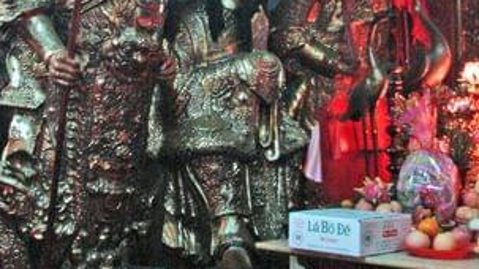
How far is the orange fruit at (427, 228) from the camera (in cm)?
266.0
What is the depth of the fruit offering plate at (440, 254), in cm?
254.9
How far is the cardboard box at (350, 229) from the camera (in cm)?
262.5
